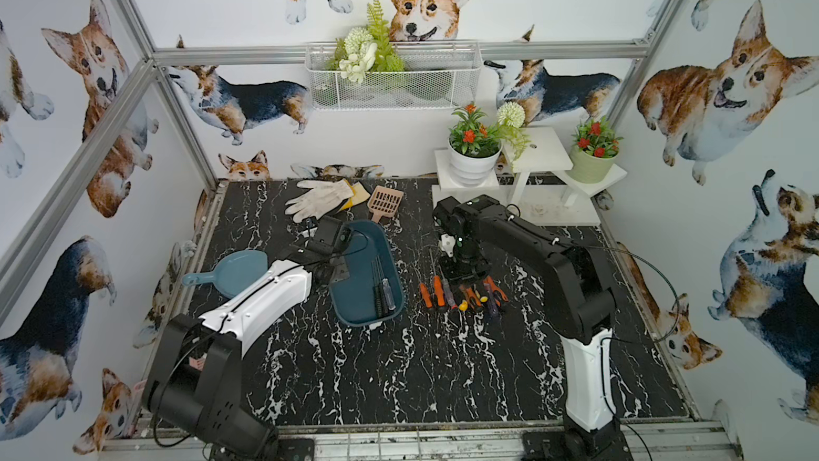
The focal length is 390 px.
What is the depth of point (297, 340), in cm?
91.2
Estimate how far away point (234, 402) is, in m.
0.476
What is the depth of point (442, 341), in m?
0.908
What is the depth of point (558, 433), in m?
0.775
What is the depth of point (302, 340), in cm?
91.3
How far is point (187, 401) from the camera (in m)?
0.445
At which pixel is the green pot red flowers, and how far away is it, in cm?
(594, 153), 93.9 cm
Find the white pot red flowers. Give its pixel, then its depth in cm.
(474, 147), 88.9 cm
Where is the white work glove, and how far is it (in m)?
(324, 194), 1.176 m
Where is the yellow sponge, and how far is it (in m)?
(359, 193), 1.192 m
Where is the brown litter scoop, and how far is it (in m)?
(386, 202), 1.182 m
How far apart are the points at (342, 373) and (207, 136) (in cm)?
76.3
